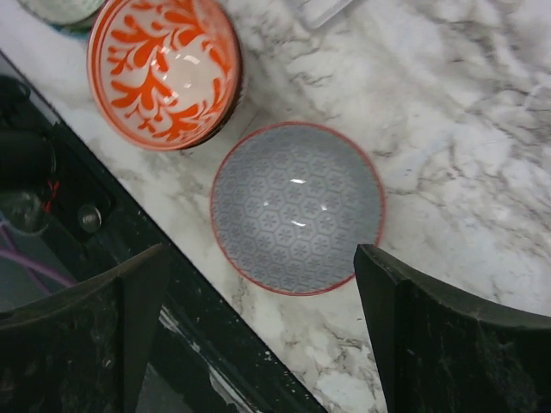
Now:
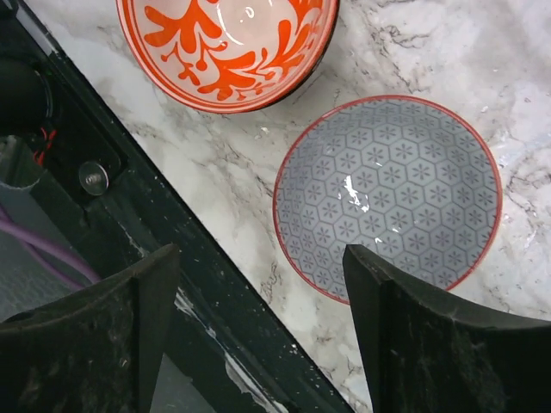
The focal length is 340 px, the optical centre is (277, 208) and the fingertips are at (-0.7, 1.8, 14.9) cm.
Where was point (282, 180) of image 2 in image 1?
[216, 196]
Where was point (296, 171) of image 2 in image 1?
[229, 189]
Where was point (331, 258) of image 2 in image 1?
[270, 259]
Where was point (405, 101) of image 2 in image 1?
[297, 125]
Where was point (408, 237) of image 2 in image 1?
[334, 236]
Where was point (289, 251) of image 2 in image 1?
[228, 252]
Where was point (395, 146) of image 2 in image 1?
[312, 163]
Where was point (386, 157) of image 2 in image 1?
[307, 173]
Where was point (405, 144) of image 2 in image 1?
[318, 160]
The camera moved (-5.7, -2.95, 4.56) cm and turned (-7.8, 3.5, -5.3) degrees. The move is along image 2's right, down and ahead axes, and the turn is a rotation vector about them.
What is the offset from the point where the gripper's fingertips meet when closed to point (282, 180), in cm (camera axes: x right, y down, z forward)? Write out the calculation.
Same point in image 1: (216, 196)
Lens distortion: small
Corrected for the turn = (216, 196) rotated by (7.8, -3.5, 5.3) degrees = (197, 142)
Shift in x = 197 - 282 = -85 px
Pixels from centre = 197 - 277 = -80 px
Depth = (focal length * move right - pixels from centre * move ahead) / shift = (340 * (-5.7) - (-80) * 4.56) / (-85) = (-1938 - (-364.8)) / (-85) = -1573.2 / (-85) = 18.5 cm
Right of the camera = (x - centre x) * depth / focal length = (282 - 277) * 18.5 / 340 = 0.3 cm
Down from the camera = (y - centre y) * depth / focal length = (180 - 208) * 18.5 / 340 = -1.5 cm
From the fingertips = (right, down, depth) - fingertips = (0.3, -1.5, 18.5) - (-0.7, 1.8, 14.9) = (1.0, -3.3, 3.6) cm
Between the fingers? no
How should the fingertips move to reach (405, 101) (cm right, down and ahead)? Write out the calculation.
Same point in image 1: (297, 125)
Lens distortion: small
Corrected for the turn = (297, 125) rotated by (7.8, -3.5, 5.3) degrees = (287, 76)
Shift in x = 287 - 405 = -118 px
Pixels from centre = 287 - 277 = 10 px
Depth = (focal length * move right - pixels from centre * move ahead) / shift = (340 * (-5.7) - 10 * 4.56) / (-118) = (-1938 - 45.6) / (-118) = -1983.6 / (-118) = 16.8 cm
Right of the camera = (x - centre x) * depth / focal length = (405 - 277) * 16.8 / 340 = 6.3 cm
Down from the camera = (y - centre y) * depth / focal length = (101 - 208) * 16.8 / 340 = -5.3 cm
From the fingertips = (right, down, depth) - fingertips = (6.3, -5.3, 16.8) - (-0.7, 1.8, 14.9) = (7.0, -7.1, 1.9) cm
Between the fingers? no
